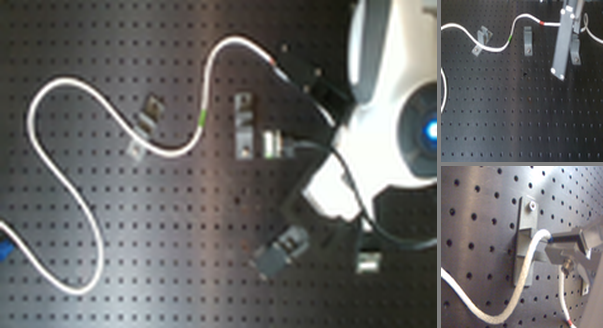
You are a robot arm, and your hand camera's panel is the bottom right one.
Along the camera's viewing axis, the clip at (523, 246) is 17 cm out.
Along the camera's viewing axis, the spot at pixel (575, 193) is 25 cm out.
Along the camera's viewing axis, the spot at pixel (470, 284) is 13 cm out.
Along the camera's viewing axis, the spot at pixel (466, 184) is 13 cm out.
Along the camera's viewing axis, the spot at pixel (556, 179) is 21 cm out.
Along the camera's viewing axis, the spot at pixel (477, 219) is 14 cm out.
